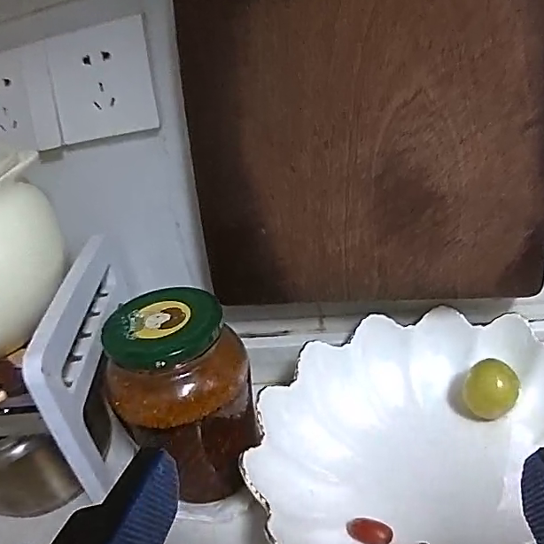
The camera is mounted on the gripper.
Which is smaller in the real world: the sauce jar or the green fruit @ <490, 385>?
the green fruit
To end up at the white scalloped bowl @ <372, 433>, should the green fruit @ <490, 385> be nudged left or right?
left
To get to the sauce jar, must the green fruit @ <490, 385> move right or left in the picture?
left
